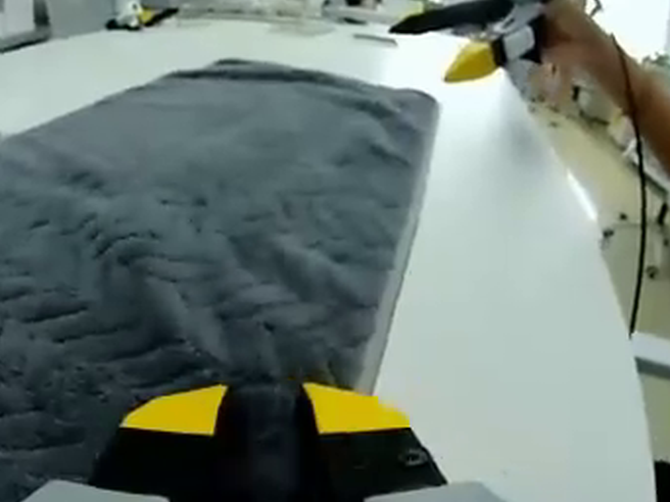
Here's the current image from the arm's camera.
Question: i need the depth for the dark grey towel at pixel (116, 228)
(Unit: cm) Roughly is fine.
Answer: 19

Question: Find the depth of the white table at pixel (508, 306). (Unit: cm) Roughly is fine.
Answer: 18

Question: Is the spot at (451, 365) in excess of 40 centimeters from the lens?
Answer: No.

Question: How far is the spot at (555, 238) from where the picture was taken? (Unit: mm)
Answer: 240

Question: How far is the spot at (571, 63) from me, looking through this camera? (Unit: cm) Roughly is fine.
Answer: 35

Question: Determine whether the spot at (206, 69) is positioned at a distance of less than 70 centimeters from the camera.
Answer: Yes.

